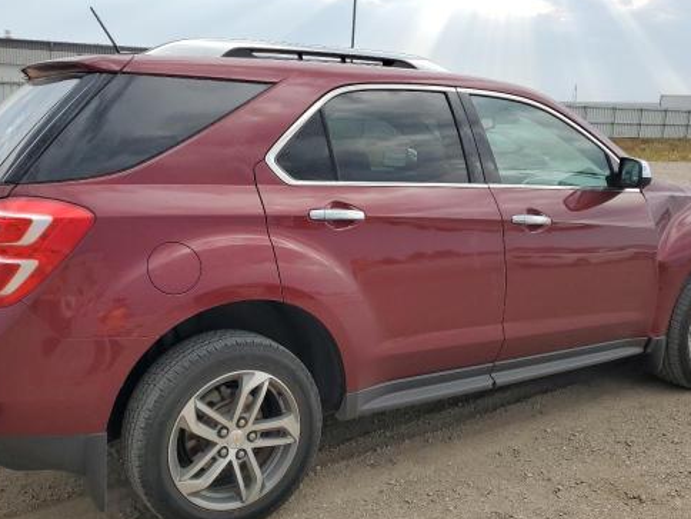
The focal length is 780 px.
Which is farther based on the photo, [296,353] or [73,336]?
[296,353]

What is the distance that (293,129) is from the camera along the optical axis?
116 inches

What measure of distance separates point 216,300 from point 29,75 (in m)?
1.32

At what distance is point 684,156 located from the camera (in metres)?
38.3

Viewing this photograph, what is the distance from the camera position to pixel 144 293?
8.26ft

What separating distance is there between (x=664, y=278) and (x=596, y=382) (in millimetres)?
804

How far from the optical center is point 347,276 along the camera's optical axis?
117 inches

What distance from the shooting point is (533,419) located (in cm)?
401

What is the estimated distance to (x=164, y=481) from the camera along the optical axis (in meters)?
2.64

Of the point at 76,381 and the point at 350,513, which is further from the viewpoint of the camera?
the point at 350,513

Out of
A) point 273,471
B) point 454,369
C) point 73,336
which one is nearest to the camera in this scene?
point 73,336

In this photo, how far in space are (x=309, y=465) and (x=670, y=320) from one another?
234 cm

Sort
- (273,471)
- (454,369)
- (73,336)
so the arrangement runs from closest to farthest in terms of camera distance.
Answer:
(73,336) → (273,471) → (454,369)

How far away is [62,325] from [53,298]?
9 cm

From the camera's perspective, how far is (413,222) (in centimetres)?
315

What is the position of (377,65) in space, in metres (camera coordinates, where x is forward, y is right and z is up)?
(3.50, 0.14, 0.86)

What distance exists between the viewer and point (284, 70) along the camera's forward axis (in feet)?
9.96

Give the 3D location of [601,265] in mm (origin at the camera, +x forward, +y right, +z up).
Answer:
(3831, 1248, -29)

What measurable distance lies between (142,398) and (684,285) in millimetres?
3063

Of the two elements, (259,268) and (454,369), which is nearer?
(259,268)

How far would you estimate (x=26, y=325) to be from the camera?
239 cm

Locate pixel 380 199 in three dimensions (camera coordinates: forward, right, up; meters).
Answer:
(3.10, 0.14, 0.24)

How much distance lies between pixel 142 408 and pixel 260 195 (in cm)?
85
